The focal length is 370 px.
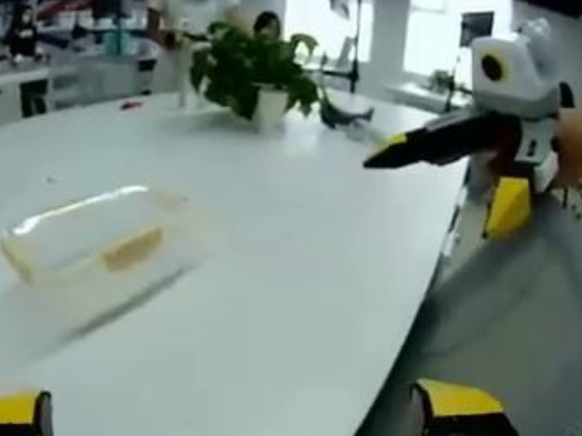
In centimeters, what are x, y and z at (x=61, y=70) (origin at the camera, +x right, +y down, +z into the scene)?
(-175.3, -118.6, 233.2)

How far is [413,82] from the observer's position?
5106 millimetres

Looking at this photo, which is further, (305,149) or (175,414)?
(305,149)

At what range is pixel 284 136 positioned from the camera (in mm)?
937

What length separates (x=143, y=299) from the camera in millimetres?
327

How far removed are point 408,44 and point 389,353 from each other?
568.0cm

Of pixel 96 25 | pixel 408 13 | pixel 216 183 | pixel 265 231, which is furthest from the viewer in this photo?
pixel 408 13

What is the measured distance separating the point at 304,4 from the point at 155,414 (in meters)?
6.16

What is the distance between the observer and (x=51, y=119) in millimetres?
923

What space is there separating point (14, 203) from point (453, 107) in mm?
3443

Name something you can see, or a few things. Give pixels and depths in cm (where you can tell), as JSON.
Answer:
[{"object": "white table", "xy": [239, 325], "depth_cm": 32.1}, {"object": "grey mesh chair", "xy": [535, 325]}]

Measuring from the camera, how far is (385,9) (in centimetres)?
496.3

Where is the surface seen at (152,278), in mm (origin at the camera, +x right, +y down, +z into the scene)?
(-138, 61, 350)

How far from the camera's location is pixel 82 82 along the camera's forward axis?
2405 millimetres

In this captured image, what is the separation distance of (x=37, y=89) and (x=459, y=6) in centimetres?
547.3

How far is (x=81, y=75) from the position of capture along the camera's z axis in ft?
7.82

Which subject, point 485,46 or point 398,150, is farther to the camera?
point 398,150

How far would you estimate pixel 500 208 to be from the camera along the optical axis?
0.675 feet
